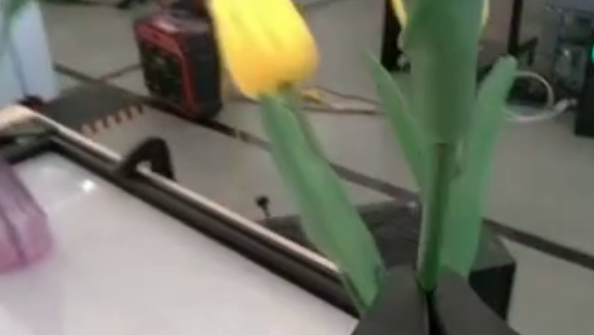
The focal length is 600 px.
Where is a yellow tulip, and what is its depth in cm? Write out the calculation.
Pixel: (261, 30)
Endpoints: (222, 58), (298, 13)
Size in the image = √((298 - 222)² + (58 - 13)²) = 88 px
Actual size ≈ 3.4 cm
Depth = focal length · actual size / size in the image = 600 · 3.4 / 88 = 23.2 cm
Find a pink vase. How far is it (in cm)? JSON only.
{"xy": [8, 230], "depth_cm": 53.5}
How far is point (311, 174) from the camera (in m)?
0.212
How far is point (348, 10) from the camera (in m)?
4.286
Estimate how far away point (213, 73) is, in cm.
273.6
